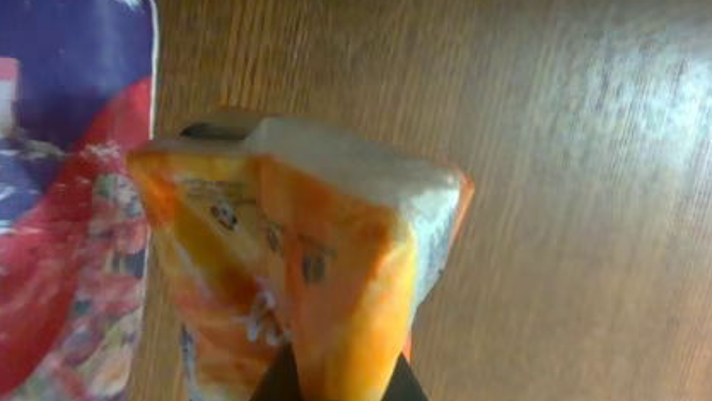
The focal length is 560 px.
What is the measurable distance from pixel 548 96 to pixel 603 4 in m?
0.03

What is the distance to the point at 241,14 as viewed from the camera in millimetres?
157

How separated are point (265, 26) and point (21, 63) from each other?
0.07 metres

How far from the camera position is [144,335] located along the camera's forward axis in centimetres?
17.7

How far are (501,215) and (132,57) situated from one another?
13.0cm

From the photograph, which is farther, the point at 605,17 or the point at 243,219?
the point at 605,17

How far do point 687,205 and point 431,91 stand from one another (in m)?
0.11

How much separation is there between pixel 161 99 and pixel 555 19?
12.5 centimetres

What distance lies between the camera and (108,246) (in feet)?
0.38

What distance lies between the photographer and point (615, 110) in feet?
0.62

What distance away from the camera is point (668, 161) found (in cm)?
19.8

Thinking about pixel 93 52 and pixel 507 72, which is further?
pixel 507 72

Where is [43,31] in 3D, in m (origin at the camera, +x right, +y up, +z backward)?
(-0.059, 0.032, -0.100)

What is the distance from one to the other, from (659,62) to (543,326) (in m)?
0.10

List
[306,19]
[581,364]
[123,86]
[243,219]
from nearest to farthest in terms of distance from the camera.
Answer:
1. [243,219]
2. [123,86]
3. [306,19]
4. [581,364]

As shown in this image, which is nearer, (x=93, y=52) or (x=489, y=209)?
(x=93, y=52)

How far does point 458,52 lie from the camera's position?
17.3 cm

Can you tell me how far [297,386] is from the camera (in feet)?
0.25

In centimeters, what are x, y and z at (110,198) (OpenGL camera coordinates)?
(-5.1, 0.0, -11.3)

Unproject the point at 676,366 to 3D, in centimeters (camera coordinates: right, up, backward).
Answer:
(12.5, -6.4, -22.4)

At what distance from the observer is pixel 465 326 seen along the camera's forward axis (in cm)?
20.0

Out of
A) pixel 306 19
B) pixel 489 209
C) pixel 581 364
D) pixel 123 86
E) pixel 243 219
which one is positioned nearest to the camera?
pixel 243 219

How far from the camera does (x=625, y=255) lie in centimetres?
20.5
